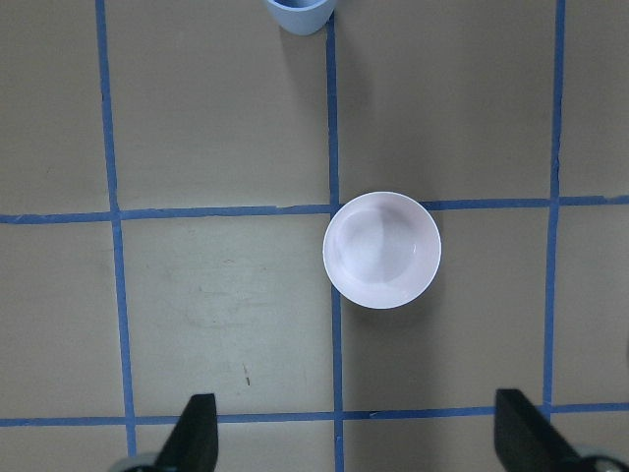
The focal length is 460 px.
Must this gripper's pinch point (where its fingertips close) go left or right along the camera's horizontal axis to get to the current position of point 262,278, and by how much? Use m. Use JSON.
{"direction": "left", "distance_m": 0.072}

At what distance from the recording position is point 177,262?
502 millimetres

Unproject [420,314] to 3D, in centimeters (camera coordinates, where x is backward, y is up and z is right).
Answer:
(-50.9, -8.5, 11.5)

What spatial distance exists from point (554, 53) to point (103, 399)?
2.045ft

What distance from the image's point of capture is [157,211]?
496 millimetres

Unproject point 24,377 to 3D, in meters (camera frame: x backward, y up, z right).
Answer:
(-0.517, -0.159, -0.334)

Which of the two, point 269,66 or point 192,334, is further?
point 192,334

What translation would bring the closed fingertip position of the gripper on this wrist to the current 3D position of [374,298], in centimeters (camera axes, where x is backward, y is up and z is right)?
(-31.6, -0.6, 4.8)

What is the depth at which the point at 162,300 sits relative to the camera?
507 mm

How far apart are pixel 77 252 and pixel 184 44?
0.828ft

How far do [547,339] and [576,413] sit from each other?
0.10 metres

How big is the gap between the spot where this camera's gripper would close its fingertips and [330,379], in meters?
0.37

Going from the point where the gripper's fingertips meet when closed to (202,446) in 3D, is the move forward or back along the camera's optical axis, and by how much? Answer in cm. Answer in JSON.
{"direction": "back", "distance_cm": 3.1}

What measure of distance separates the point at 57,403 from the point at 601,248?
25.06 inches

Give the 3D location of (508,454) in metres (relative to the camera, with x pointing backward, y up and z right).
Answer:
(-0.135, -0.064, 0.057)

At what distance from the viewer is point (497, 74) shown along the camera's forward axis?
47.9 cm

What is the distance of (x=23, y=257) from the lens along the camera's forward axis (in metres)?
0.50

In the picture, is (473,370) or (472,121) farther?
(473,370)

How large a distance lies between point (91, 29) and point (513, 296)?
53.5 cm

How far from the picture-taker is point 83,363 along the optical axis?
516 millimetres

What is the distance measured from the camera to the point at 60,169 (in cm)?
49.1

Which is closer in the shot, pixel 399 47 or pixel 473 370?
pixel 399 47

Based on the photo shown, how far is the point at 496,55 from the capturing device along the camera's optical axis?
47.7 cm

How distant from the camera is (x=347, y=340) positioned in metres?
0.51

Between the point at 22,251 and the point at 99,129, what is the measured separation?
0.528 ft
